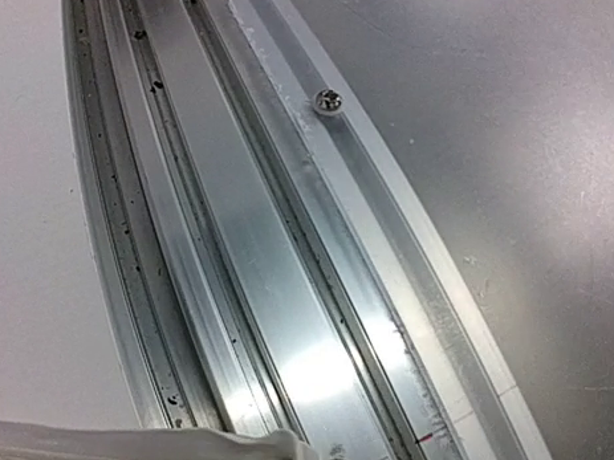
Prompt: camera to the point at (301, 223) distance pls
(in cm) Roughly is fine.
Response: Around 15 cm.

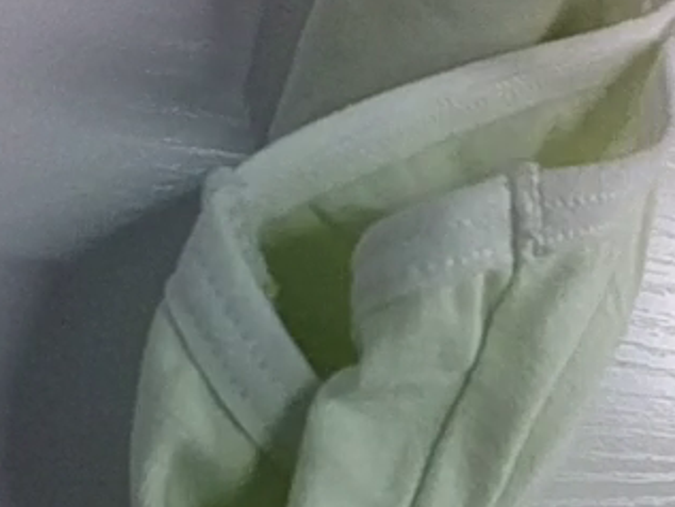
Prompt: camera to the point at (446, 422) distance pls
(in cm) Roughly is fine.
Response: Around 8 cm.

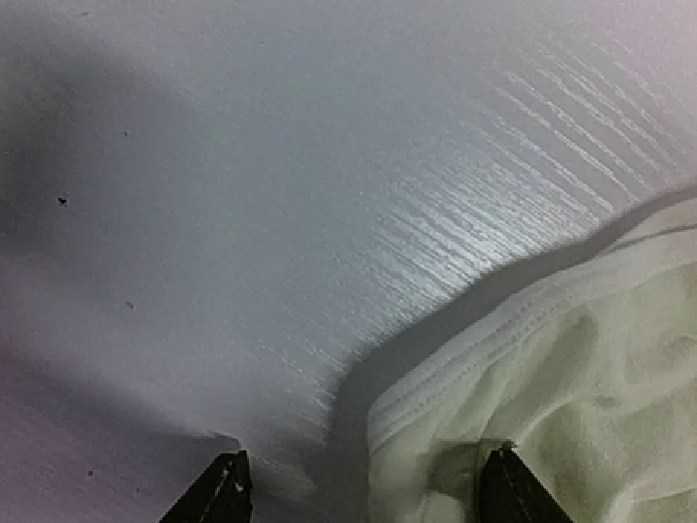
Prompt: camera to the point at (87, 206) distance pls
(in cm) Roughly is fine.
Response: Around 9 cm.

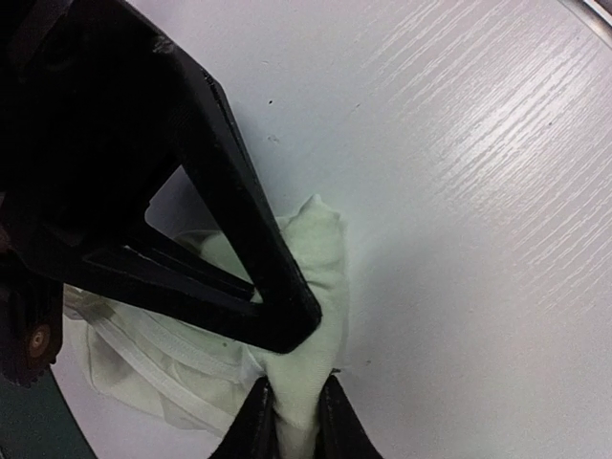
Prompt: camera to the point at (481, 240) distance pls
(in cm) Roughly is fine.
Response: Around 8 cm.

